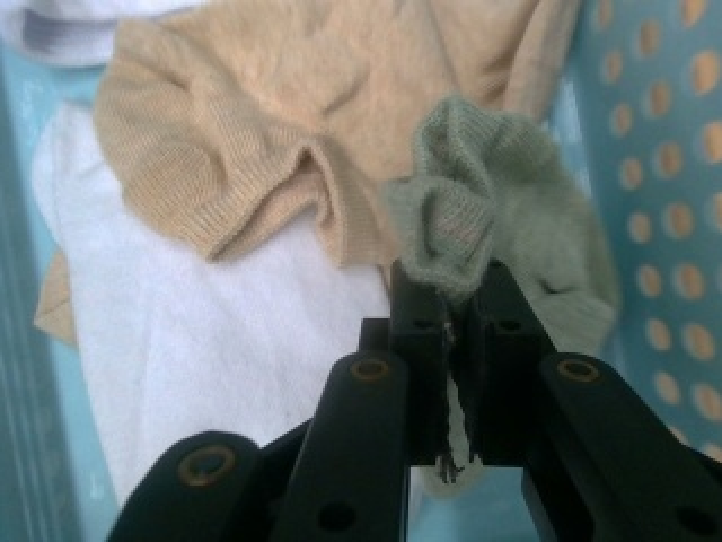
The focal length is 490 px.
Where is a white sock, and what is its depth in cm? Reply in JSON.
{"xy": [224, 339], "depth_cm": 12.4}
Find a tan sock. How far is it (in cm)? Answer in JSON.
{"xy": [258, 125], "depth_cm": 12.8}
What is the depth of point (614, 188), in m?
0.14
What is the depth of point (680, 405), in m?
0.13
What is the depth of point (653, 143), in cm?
12.3
